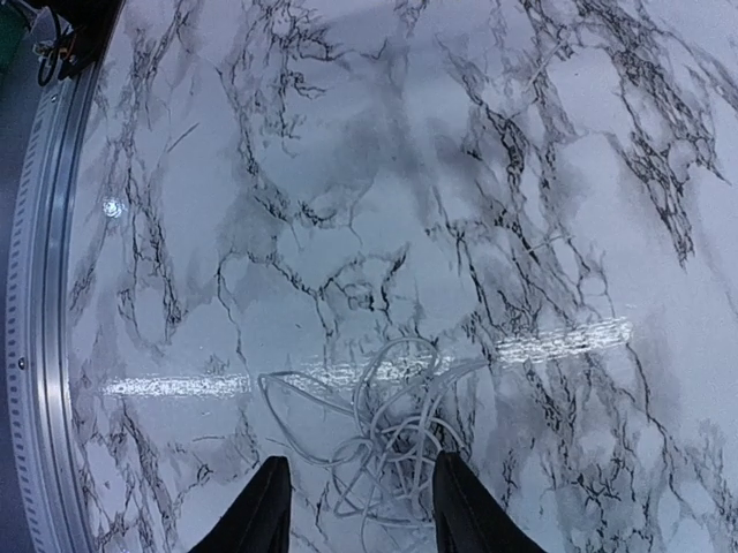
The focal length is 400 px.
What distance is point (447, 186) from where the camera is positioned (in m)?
0.18

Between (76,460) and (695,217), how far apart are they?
0.41 metres

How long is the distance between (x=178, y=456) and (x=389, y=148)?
203 millimetres

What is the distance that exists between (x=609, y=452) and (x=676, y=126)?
6.42 inches

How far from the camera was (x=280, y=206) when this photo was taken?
7.92 inches

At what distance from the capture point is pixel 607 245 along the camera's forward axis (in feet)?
0.50

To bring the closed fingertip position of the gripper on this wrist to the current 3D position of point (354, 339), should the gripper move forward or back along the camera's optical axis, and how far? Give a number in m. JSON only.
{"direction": "forward", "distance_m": 0.084}

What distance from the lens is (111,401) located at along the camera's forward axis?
214 mm

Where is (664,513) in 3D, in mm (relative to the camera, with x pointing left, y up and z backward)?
(-140, -110, -122)

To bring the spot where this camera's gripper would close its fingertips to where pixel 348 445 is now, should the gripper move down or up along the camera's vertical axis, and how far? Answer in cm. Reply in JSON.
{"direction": "down", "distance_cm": 2.6}

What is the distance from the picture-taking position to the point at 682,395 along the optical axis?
0.13m

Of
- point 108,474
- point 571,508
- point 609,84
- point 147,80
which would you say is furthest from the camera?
point 147,80

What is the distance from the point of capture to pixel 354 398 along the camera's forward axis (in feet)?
0.57

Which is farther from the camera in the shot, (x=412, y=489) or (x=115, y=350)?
(x=115, y=350)

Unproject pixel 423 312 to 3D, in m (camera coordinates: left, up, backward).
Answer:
(-0.028, -0.017, -0.171)

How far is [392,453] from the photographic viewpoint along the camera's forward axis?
16.4cm

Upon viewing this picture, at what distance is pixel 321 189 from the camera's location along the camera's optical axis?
19.6 centimetres

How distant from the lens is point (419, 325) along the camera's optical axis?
0.561ft

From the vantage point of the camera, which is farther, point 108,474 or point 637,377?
point 108,474

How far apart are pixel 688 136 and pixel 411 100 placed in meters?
0.15

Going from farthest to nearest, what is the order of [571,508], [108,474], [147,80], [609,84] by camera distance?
[147,80] > [108,474] > [609,84] > [571,508]

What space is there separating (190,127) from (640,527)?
337mm

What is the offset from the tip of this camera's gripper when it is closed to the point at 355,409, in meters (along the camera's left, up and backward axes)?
(0.003, -0.009, -0.078)

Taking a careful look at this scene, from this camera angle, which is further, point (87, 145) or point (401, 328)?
point (87, 145)

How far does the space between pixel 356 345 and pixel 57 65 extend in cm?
48.8

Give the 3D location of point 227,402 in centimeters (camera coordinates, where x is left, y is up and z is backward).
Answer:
(6.8, -6.6, -19.0)

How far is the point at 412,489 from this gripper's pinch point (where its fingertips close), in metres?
0.08
